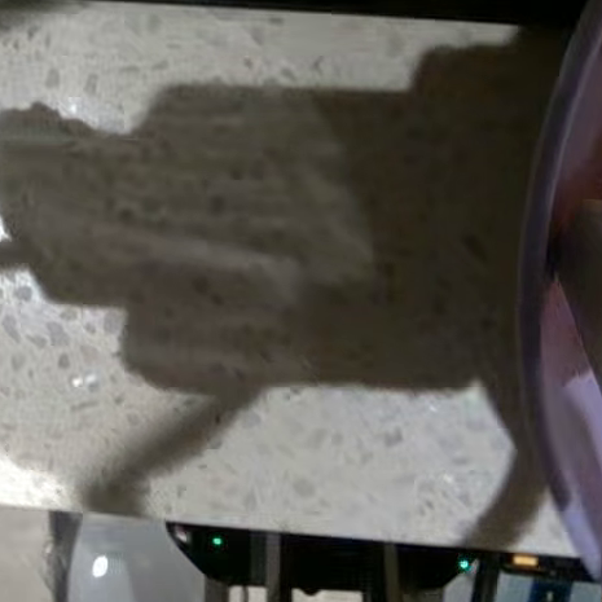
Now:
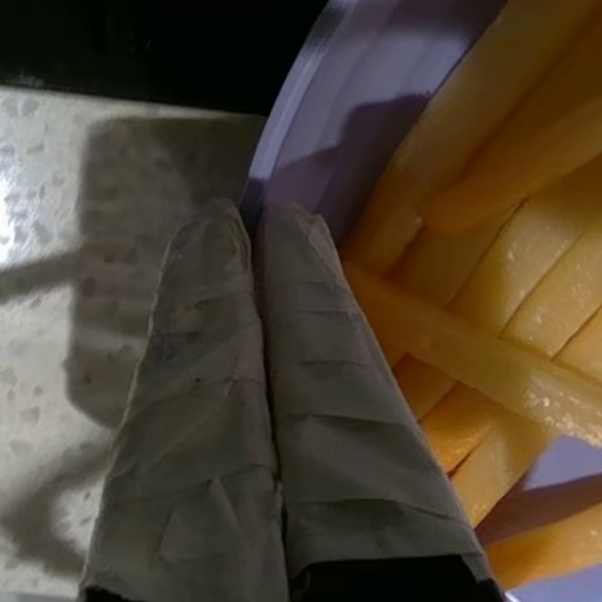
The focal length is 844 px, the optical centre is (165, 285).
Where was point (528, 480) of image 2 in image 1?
out of view
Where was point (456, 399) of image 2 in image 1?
out of view
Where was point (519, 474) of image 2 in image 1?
out of view
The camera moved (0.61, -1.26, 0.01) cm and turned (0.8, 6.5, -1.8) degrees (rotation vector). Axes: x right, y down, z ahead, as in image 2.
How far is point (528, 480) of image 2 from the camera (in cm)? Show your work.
Match in image 1: out of view, so can't triangulate
Depth: about 15.3 cm
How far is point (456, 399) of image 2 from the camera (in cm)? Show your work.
Match in image 1: out of view, so can't triangulate
Depth: about 14.3 cm
